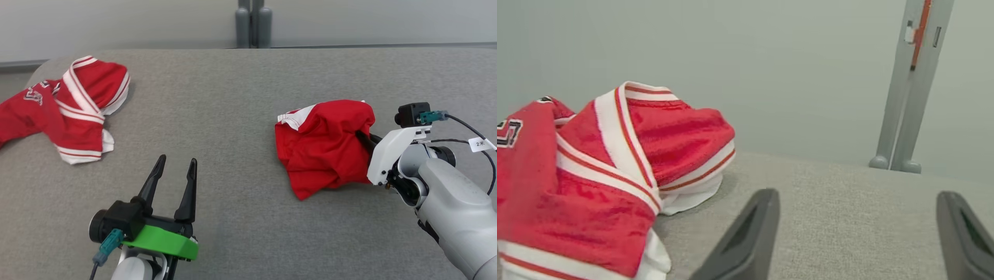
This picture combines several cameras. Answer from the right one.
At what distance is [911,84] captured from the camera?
2.311ft

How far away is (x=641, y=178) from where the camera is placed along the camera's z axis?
0.308 meters

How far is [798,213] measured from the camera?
34.7 cm

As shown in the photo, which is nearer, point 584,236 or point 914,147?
point 584,236

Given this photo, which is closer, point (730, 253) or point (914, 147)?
point (730, 253)

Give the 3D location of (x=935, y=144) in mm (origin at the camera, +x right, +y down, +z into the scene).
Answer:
(380, 3, 737)

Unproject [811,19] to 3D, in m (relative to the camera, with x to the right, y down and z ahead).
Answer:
(0.116, -0.209, 0.698)

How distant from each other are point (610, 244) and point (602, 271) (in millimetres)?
17

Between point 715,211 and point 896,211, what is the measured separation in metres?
0.167

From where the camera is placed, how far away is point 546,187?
0.265 metres

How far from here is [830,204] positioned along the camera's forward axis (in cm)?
36.0

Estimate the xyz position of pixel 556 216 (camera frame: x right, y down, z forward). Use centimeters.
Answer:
(-11.0, 4.6, 25.9)

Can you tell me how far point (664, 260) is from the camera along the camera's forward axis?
0.281 m

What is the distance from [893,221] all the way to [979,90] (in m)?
0.492

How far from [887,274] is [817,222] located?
0.080 meters

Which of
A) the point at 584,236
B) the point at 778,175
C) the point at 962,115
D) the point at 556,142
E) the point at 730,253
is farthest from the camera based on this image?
the point at 962,115

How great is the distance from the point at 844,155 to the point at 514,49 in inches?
24.69

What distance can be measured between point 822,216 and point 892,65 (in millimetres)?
459

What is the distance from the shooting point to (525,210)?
267mm

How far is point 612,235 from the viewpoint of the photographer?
261 millimetres

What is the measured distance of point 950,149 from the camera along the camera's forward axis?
0.733 meters

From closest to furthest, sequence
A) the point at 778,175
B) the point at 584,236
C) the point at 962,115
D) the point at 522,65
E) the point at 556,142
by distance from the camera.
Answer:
1. the point at 584,236
2. the point at 556,142
3. the point at 778,175
4. the point at 962,115
5. the point at 522,65

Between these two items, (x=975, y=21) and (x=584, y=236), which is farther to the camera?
(x=975, y=21)
